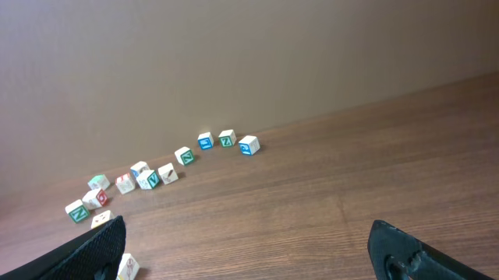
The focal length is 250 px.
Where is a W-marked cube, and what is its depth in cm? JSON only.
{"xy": [148, 179], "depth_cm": 52.3}
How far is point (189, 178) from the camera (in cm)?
52.1
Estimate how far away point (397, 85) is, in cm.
57.3
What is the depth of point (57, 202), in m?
0.613
